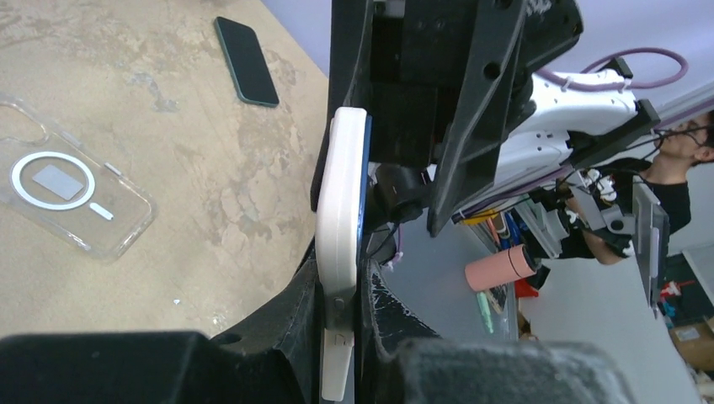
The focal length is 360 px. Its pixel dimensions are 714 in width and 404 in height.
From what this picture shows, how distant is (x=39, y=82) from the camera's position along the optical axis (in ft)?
1.082

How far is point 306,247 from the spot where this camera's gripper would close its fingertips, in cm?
35.3

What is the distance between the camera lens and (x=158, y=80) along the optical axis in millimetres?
426

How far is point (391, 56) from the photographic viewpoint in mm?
207

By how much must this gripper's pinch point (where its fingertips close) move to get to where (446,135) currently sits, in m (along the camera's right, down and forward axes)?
(0.045, -0.056, 0.013)

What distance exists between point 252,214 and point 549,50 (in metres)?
0.354

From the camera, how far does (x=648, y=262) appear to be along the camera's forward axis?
0.592 metres

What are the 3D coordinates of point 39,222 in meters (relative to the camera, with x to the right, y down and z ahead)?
(-0.259, 0.014, 0.287)

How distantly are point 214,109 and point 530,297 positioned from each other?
3037 mm

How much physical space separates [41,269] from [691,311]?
3.232 metres

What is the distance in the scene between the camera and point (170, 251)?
0.356 metres

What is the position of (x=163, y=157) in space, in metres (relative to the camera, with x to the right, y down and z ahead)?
(-0.216, -0.052, 0.390)

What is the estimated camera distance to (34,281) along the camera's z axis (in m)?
0.271

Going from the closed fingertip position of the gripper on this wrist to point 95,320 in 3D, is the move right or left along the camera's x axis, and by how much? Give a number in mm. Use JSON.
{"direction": "left", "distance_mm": 208}

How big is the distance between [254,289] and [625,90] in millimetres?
484

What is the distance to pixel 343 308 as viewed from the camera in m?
0.116

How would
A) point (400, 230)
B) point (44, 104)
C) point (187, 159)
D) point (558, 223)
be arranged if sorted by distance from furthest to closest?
point (558, 223), point (400, 230), point (187, 159), point (44, 104)

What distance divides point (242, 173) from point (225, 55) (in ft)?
0.642

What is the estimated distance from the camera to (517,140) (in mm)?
472

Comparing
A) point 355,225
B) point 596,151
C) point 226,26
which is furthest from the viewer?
point 226,26

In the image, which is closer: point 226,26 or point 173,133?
point 173,133

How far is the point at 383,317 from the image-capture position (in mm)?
85

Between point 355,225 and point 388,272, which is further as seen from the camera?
point 388,272

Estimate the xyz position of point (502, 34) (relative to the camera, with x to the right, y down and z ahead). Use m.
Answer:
(0.064, -0.078, 0.165)

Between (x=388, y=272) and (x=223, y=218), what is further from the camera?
(x=388, y=272)

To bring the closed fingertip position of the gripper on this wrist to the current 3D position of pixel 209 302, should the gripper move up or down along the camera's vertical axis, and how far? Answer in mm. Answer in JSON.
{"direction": "down", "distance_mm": 73}

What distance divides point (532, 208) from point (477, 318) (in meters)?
0.814
